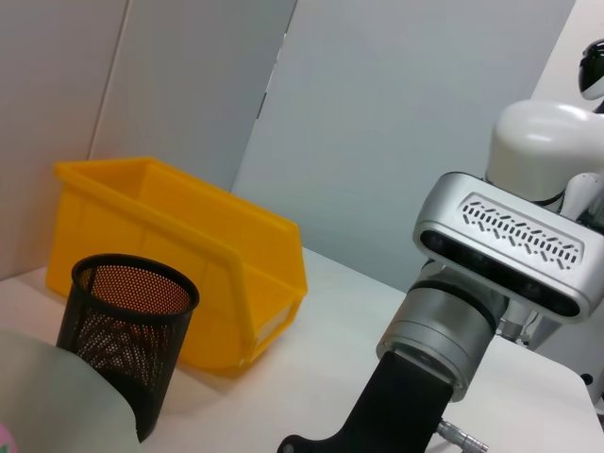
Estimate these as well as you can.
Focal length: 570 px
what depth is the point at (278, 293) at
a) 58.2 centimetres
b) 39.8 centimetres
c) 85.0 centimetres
a
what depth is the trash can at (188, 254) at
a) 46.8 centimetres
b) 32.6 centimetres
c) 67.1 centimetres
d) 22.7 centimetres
a
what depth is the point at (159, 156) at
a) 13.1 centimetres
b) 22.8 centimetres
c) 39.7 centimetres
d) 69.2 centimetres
d
